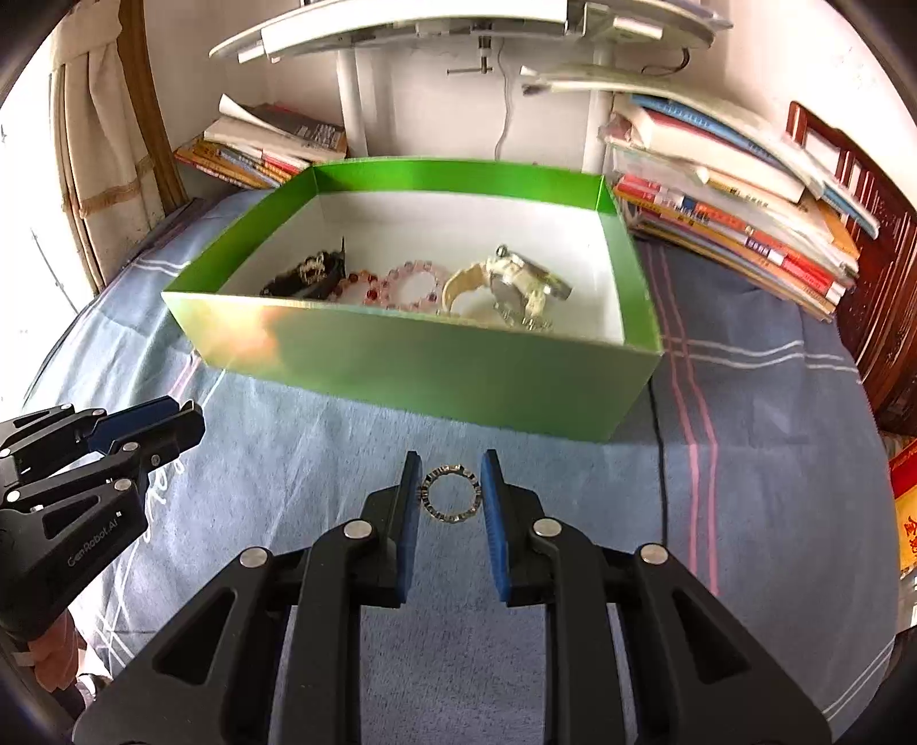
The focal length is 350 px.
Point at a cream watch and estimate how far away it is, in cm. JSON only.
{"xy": [520, 285], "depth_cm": 20.5}
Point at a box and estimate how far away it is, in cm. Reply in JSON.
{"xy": [571, 381], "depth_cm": 14.4}
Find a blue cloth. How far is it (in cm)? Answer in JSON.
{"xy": [256, 482], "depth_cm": 16.9}
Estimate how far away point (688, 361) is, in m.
0.211
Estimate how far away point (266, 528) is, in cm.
15.2
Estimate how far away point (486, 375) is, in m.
0.153
